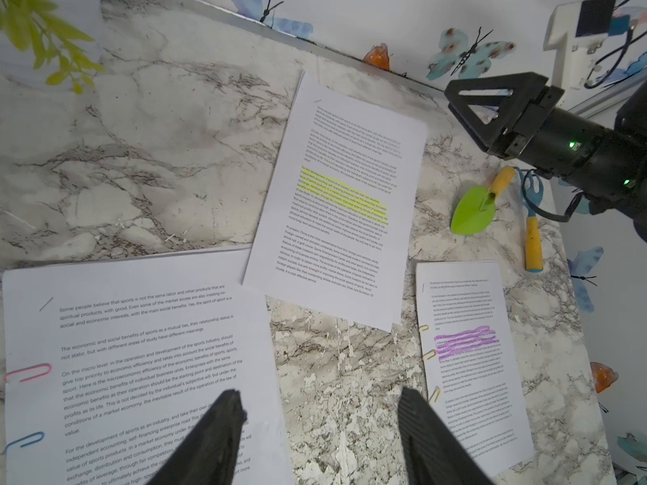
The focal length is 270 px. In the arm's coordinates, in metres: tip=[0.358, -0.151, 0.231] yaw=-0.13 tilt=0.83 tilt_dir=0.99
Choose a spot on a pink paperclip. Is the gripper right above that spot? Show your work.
Pink paperclip: pixel (27, 372)
Where the gripper would land: (225, 351)
Offset right in the picture: about -0.154 m
Offset up in the picture: about -0.009 m
Picture right, in the arm's axes = (cos(yaw), sin(yaw)) = (cos(-0.13), sin(-0.13)) = (0.992, -0.130)
Picture up, in the arm's axes = (-sin(yaw), cos(yaw)) = (0.130, 0.992)
Move = offset right * picture right + offset up * picture up = -0.154 * (0.992, -0.130) + (-0.009) * (0.130, 0.992) = (-0.154, 0.011) m
Goal = tip + move = (0.358, -0.151) + (-0.154, 0.011) = (0.204, -0.140) m
Length of the move = sqrt((-0.154)^2 + 0.011^2) = 0.154 m
Lined up (within 0.02 m)? 0.154 >= 0.02, so no
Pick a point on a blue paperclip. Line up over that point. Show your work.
Blue paperclip: pixel (25, 440)
Where the gripper would land: (225, 351)
Offset right in the picture: about -0.146 m
Offset up in the picture: about -0.055 m
Picture right, in the arm's axes = (cos(yaw), sin(yaw)) = (cos(-0.13), sin(-0.13)) = (0.992, -0.130)
Picture up, in the arm's axes = (-sin(yaw), cos(yaw)) = (0.130, 0.992)
Move = offset right * picture right + offset up * picture up = -0.146 * (0.992, -0.130) + (-0.055) * (0.130, 0.992) = (-0.152, -0.036) m
Goal = tip + move = (0.358, -0.151) + (-0.152, -0.036) = (0.206, -0.187) m
Length of the move = sqrt((-0.152)^2 + (-0.036)^2) = 0.156 m
Lined up before moving (within 0.02 m)? 0.156 >= 0.02, so no
